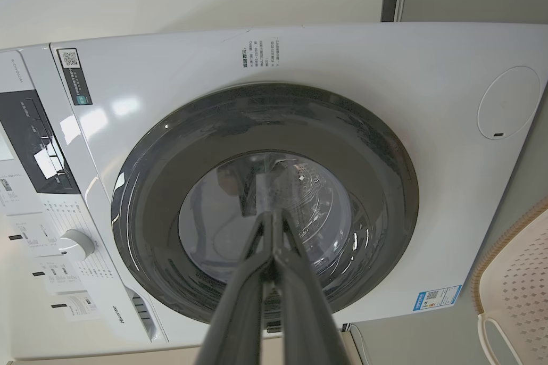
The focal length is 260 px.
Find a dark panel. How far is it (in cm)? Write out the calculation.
Position in the image: (31, 142)
Edge pixels: (11, 91), (57, 193)
Apparent size = sqrt((57 - 11)^2 + (193 - 91)^2) = 112 px
Physical size: about 15.4 cm
Distance = focal length * physical size / apparent size = 260 * 15.4 / 112 = 35.8 cm
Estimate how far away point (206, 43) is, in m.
0.320
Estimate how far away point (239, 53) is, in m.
0.328
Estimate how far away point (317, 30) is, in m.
0.320
